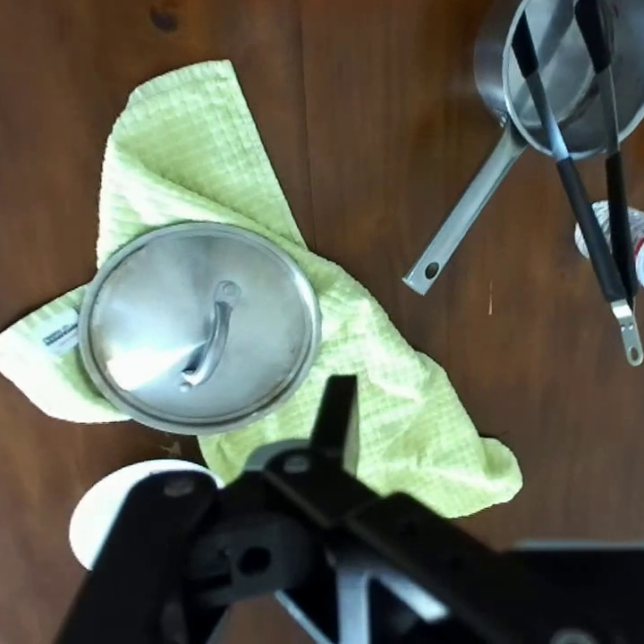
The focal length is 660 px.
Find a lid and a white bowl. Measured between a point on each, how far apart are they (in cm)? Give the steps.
Lid: pixel (199, 316), depth ≈ 53.7 cm
White bowl: pixel (97, 511), depth ≈ 57.4 cm
Difference in the image plane ≈ 19.8 cm
Depth difference = 57.4 - 53.7 = 3.7 cm
Distance = √(difference in the image plane² + depth difference²) = √(19.8² + 3.7²) = 20.1 cm
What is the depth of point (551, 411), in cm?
76.3
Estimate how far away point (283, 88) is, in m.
0.508
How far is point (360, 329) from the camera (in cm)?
58.7
